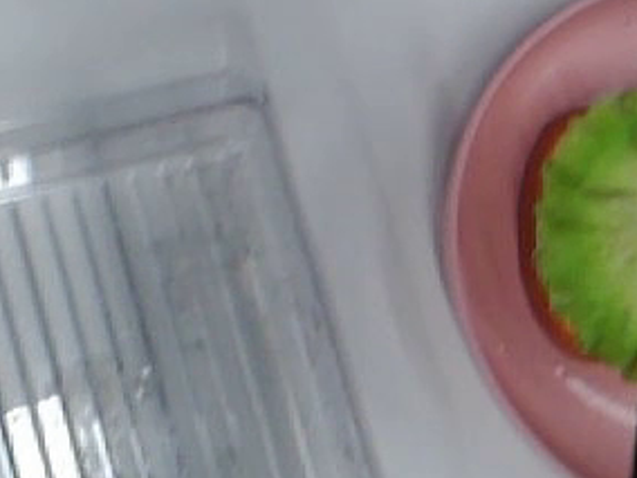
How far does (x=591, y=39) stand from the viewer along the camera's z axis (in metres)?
0.42

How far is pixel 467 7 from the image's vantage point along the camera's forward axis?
0.42 metres

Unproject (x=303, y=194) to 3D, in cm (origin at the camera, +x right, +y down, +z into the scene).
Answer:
(-0.5, -1.7, 41.0)

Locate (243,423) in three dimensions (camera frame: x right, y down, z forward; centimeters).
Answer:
(-2.7, 6.6, 40.0)

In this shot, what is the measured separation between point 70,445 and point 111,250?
0.07m

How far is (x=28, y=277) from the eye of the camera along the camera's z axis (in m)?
0.39

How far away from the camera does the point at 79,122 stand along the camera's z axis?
1.314ft

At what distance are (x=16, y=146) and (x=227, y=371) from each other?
0.11 meters

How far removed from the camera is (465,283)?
40.0 centimetres

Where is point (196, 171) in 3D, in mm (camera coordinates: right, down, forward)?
(-45, -25, 405)

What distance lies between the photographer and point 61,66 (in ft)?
1.32

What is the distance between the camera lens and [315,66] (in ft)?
1.36

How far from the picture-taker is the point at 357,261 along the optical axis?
411 millimetres

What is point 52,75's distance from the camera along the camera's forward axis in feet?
1.31

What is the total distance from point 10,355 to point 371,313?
0.13 m

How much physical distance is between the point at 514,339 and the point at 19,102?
0.20 m

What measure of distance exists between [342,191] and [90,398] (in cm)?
11.7

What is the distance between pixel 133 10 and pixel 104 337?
0.397 ft
